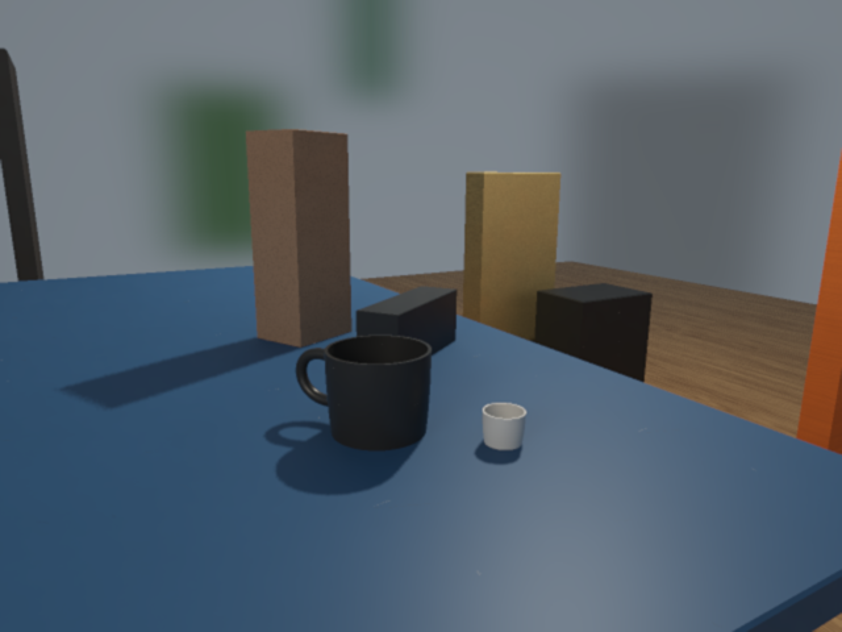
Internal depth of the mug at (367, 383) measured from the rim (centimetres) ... 7
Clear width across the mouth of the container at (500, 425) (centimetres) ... 3
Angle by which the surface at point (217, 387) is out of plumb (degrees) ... 90
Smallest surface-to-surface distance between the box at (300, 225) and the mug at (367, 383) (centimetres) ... 21
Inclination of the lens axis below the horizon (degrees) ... 13
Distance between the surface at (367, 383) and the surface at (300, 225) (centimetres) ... 32
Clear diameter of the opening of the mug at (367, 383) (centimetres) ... 8
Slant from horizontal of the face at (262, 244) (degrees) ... 90
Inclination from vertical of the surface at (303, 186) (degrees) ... 0
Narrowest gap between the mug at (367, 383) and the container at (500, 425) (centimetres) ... 4
